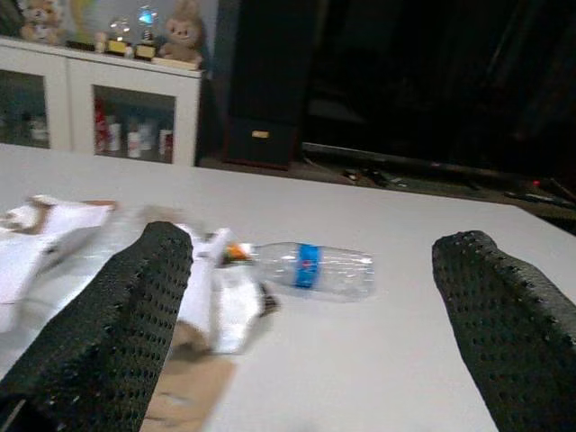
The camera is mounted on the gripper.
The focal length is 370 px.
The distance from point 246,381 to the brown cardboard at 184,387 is 4.6cm.
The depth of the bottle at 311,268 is 38.7cm.
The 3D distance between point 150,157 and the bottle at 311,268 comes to 96.3cm.
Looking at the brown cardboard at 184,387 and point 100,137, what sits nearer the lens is the brown cardboard at 184,387.
